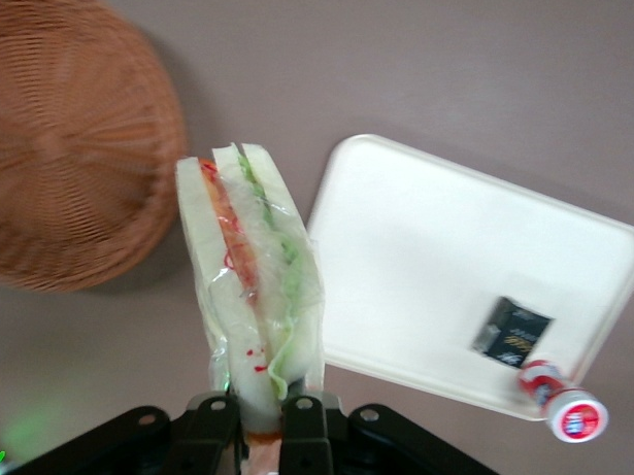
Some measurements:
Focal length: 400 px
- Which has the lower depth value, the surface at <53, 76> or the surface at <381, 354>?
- The surface at <53, 76>.
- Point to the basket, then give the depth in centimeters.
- <68, 144>, 41.5 cm
